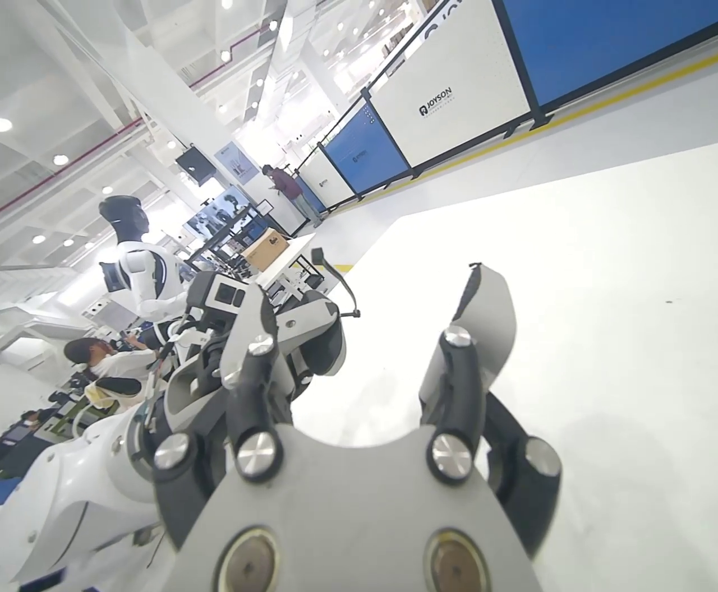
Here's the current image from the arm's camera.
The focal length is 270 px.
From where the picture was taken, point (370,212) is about 310.1cm away.
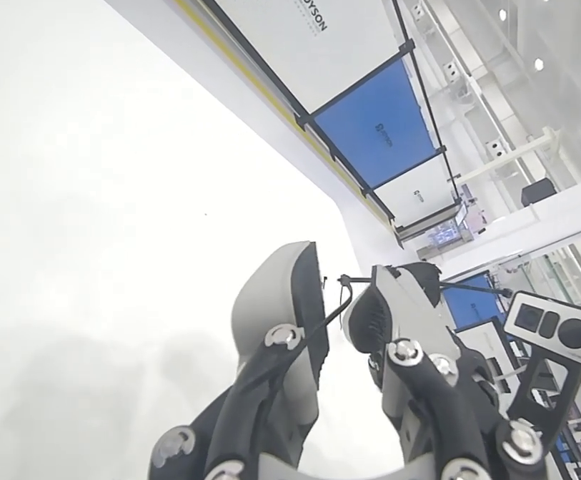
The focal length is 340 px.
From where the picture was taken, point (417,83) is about 244.0cm away.
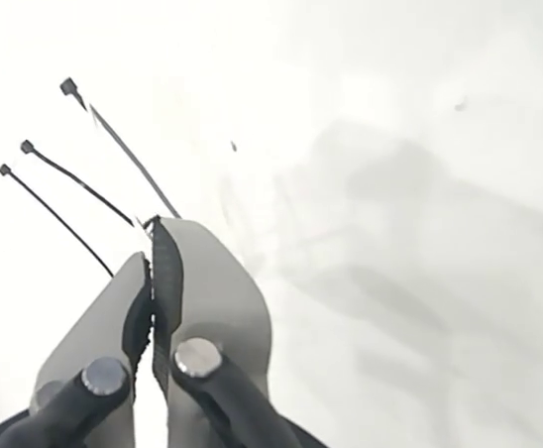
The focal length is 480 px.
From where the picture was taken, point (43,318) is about 30.0cm away.
